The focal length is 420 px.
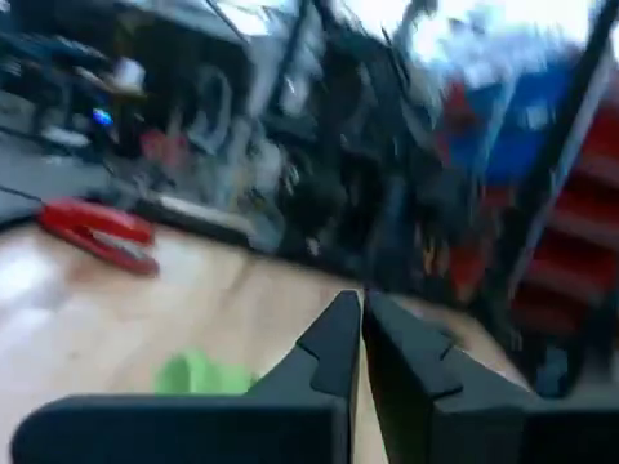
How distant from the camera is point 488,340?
687 mm

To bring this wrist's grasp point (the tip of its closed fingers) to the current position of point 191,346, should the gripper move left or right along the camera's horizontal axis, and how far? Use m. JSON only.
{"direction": "left", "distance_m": 0.132}

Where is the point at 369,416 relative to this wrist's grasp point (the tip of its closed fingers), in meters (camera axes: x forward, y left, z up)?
(0.295, -0.045, -0.161)

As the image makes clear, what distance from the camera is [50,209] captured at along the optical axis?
0.582 meters

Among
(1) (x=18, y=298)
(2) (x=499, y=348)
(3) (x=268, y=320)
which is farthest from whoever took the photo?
(2) (x=499, y=348)

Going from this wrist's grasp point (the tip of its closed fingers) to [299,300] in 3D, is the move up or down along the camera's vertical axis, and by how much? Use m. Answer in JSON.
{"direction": "down", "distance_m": 0.079}

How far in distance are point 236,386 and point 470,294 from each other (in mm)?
561

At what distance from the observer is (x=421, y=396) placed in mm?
61

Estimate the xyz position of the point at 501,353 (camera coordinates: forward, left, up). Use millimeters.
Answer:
(658, -309, -197)

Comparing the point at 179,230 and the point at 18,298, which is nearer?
the point at 18,298

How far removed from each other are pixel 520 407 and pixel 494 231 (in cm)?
79.1

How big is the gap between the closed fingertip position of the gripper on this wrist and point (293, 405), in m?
0.076

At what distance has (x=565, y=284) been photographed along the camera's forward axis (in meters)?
0.791

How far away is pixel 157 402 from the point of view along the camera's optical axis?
36 millimetres

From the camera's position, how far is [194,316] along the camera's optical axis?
0.477 m

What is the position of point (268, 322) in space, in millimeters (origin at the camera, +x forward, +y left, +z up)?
(518, 50, -113)

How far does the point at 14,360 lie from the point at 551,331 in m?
0.844

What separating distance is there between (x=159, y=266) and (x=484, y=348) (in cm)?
50.7

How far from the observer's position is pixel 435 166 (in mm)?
630

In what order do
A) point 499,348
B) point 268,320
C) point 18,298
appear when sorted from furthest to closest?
1. point 499,348
2. point 268,320
3. point 18,298

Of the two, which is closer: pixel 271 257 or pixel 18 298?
pixel 18 298

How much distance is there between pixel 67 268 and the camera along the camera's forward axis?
487 millimetres

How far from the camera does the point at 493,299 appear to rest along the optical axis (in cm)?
76.1

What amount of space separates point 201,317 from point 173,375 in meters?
0.119

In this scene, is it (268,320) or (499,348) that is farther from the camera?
(499,348)

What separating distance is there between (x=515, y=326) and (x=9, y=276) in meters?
0.811

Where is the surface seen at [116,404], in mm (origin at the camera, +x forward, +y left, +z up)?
(35, 16, -15)
